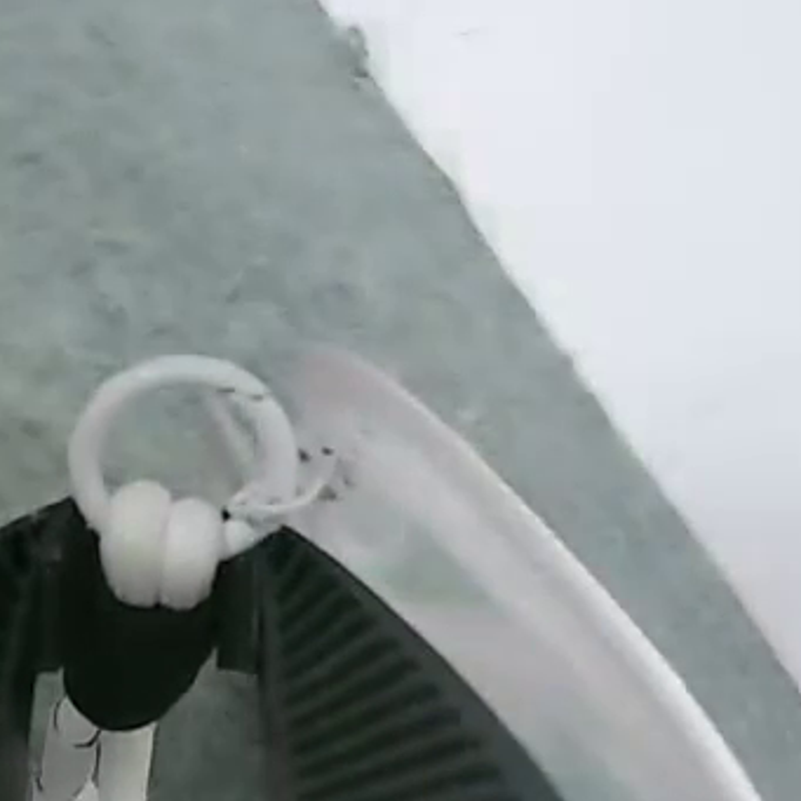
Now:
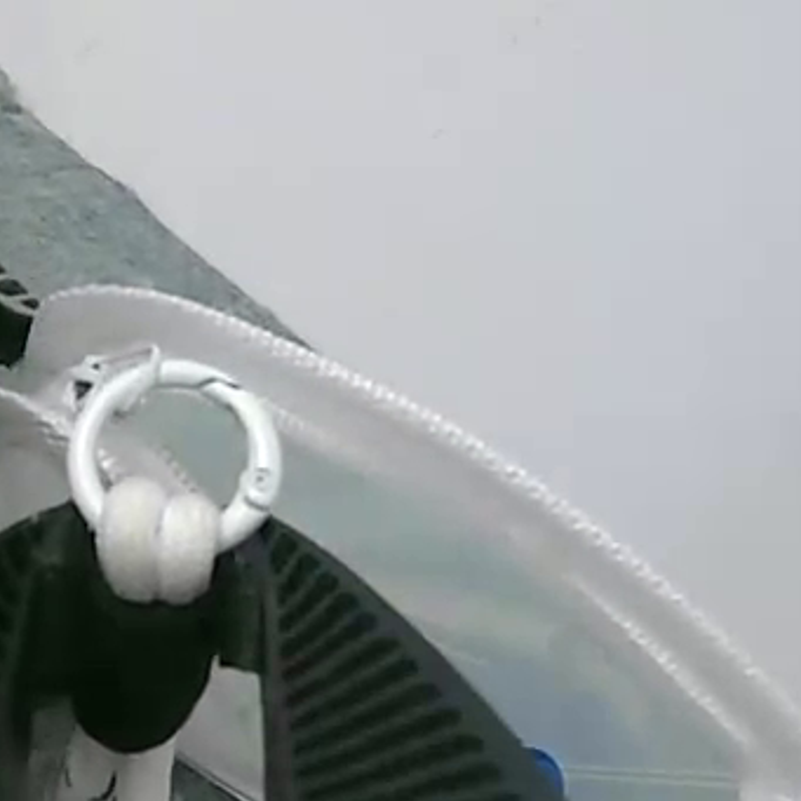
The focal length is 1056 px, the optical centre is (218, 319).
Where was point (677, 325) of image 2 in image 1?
out of view
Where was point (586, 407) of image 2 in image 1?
out of view
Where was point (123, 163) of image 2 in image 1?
[454, 158]
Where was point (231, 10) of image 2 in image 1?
[629, 33]
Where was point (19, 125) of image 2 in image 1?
[364, 94]
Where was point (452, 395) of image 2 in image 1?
[741, 506]
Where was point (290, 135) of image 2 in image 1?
[650, 181]
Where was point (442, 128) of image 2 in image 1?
out of view
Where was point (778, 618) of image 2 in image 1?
out of view
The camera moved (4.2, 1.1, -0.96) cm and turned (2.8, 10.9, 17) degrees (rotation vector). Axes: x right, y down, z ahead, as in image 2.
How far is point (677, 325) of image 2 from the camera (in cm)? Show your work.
In image 1: out of view, so can't triangulate
Depth by eye: about 43.3 cm
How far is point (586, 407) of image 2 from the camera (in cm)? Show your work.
In image 1: out of view, so can't triangulate
Depth by eye: about 46.1 cm
